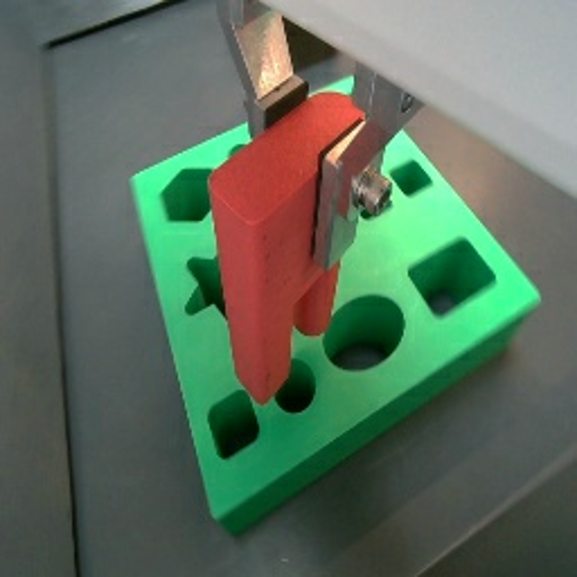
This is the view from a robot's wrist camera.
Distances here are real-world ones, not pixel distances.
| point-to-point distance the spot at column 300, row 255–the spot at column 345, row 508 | 0.153 m |
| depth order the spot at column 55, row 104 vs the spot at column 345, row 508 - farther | the spot at column 55, row 104 |
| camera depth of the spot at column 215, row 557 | 0.222 m |
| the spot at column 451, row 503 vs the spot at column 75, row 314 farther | the spot at column 75, row 314 |
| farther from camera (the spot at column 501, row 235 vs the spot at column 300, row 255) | the spot at column 501, row 235 |
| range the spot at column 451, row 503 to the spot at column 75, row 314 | 0.318 m |
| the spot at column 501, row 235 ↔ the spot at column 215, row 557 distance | 0.307 m |
